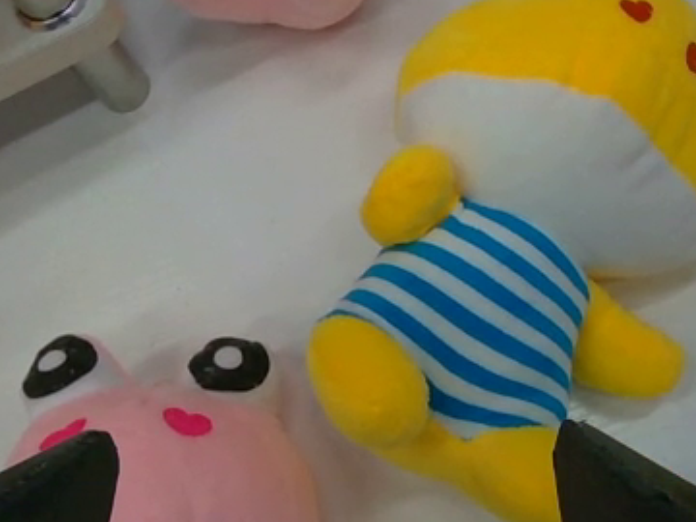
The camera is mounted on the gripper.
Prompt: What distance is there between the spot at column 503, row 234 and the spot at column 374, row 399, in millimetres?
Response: 68 millimetres.

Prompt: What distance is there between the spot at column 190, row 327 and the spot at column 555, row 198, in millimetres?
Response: 160 millimetres.

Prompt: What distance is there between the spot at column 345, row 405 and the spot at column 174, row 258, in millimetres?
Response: 148 millimetres.

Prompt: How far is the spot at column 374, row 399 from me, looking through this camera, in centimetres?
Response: 20.7 centimetres.

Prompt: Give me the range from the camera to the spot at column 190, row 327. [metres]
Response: 0.318 metres.

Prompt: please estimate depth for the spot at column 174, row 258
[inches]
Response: 13.0 inches.

